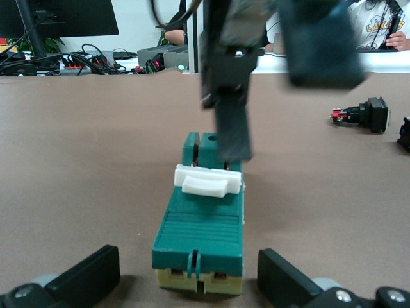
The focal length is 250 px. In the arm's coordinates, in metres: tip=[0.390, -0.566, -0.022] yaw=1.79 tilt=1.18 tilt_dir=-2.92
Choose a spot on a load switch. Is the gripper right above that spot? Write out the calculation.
Load switch: at (201, 224)
Spot straight below the gripper: (191, 250)
Offset right in the picture ≈ 0.008 m
Offset up in the picture ≈ -0.019 m, after correcting for the viewing angle (in raw pixels, the point is above the landing spot)
Picture right, in the arm's axes = (cos(yaw), sin(yaw)) = (cos(1.79), sin(1.79)) = (-0.217, 0.976)
Picture up, in the arm's axes = (-sin(yaw), cos(yaw)) = (-0.976, -0.217)
Move = offset right × picture right + offset up × picture up = 0.008 × (-0.217, 0.976) + (-0.019) × (-0.976, -0.217) = (0.017, 0.012) m
Goal = tip + move = (0.390, -0.566) + (0.017, 0.012) = (0.407, -0.554) m
Distance to move = √(0.017² + 0.012²) = 0.021 m
Lined up (within 0.02 m)? 0.021 ≥ 0.02, so no
